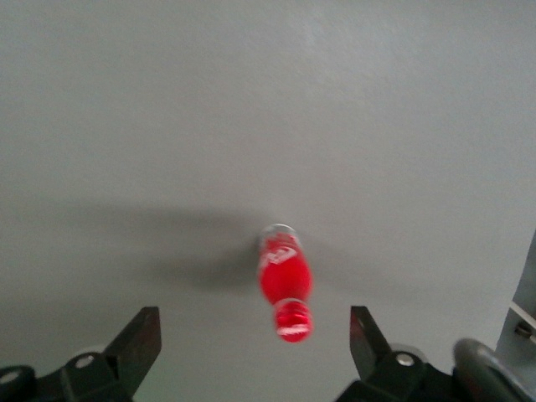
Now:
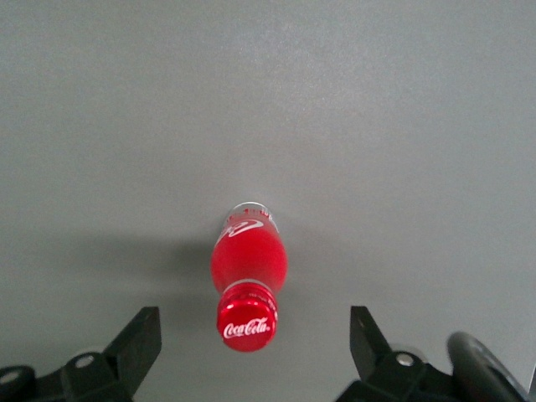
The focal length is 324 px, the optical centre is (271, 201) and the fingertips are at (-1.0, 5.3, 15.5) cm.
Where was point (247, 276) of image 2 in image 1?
[290, 296]
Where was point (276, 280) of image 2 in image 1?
[307, 296]
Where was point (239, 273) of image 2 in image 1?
[284, 293]
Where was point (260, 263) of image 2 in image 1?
[298, 285]
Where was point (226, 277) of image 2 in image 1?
[275, 295]
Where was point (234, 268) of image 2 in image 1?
[281, 289]
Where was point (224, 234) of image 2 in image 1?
[268, 259]
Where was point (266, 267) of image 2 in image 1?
[302, 288]
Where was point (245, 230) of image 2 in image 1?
[286, 260]
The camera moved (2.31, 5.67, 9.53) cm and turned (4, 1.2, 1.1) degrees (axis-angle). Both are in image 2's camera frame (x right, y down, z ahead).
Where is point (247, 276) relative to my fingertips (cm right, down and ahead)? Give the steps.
Match in image 1: (290, 296)
Lens distortion: small
Corrected for the turn = (290, 296) rotated by (-4, -1.2, -1.1) degrees = (286, 321)
Disparity in y = 321 - 276 = 45 px
Pixels from centre = 321 - 201 = 120 px
Depth = (focal length · move down - pixels from centre · move ahead) / disparity = (324 · 5.67 - 120 · 9.53) / 45 = (1837.08 - 1143.6) / 45 = 693.48 / 45 = 15.4 cm
Right of the camera = (x - centre x) · depth / focal length = (247 - 271) · 15.4 / 324 = -1.1 cm
Down from the camera = (y - centre y) · depth / focal length = (276 - 201) · 15.4 / 324 = 3.6 cm
From the fingertips = (right, down, depth) - fingertips = (-1.1, 3.6, 15.4) - (-1.0, 5.3, 15.5) = (-0.1, -1.7, -0.1) cm
Would closing now pinch that exact spot? maybe
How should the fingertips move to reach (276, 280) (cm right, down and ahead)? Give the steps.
Match in image 1: (307, 296)
Lens distortion: small
Corrected for the turn = (307, 296) rotated by (-4, -1.2, -1.1) degrees = (303, 320)
Disparity in y = 320 - 280 = 40 px
Pixels from centre = 320 - 201 = 119 px
Depth = (focal length · move down - pixels from centre · move ahead) / disparity = (324 · 5.67 - 119 · 9.53) / 40 = (1837.08 - 1134.07) / 40 = 703.01 / 40 = 17.6 cm
Right of the camera = (x - centre x) · depth / focal length = (276 - 271) · 17.6 / 324 = 0.3 cm
Down from the camera = (y - centre y) · depth / focal length = (280 - 201) · 17.6 / 324 = 4.3 cm
From the fingertips = (right, down, depth) - fingertips = (0.3, 4.3, 17.6) - (-1.0, 5.3, 15.5) = (1.3, -1.0, 2.1) cm
Would closing now pinch that exact spot? no
